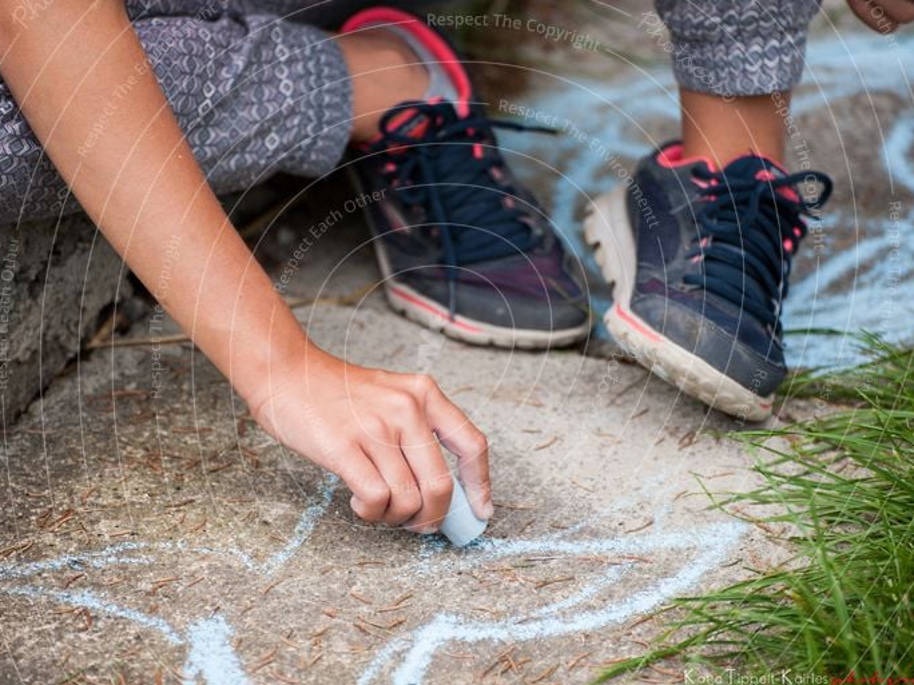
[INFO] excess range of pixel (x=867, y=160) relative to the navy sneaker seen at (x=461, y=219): 17.3 cm.
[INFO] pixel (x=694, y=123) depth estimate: 94.7 cm.
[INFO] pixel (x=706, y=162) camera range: 92.8 cm.
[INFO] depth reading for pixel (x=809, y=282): 103.4 cm.
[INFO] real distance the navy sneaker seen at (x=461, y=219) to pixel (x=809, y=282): 21.5 cm.
